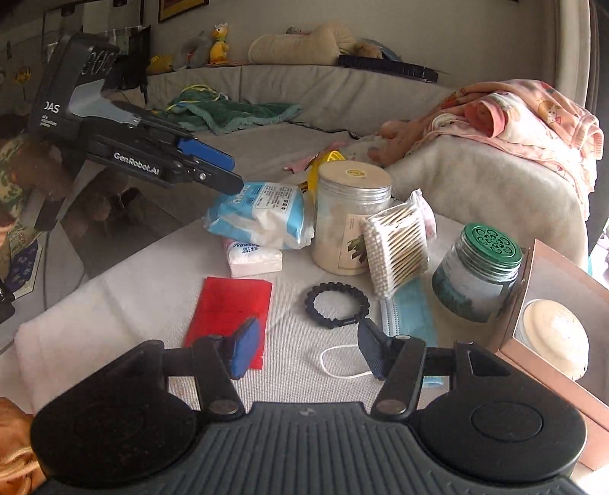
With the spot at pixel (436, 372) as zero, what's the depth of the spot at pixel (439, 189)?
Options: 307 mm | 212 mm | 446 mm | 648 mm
307 mm
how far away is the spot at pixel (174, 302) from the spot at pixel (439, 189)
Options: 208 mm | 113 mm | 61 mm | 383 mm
383 mm
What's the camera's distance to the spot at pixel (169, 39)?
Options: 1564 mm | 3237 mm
1564 mm
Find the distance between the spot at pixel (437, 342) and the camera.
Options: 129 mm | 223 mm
223 mm
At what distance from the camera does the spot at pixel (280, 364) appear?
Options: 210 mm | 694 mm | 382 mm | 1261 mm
210 mm
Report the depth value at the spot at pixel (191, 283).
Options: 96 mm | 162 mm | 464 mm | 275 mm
275 mm
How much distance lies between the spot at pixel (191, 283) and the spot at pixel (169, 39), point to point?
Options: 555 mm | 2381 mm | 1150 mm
2381 mm
